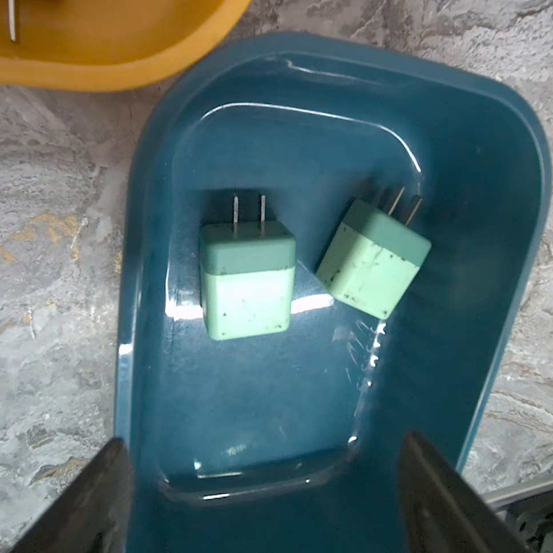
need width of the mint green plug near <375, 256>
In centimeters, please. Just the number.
4.3
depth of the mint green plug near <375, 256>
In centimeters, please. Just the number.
18.1
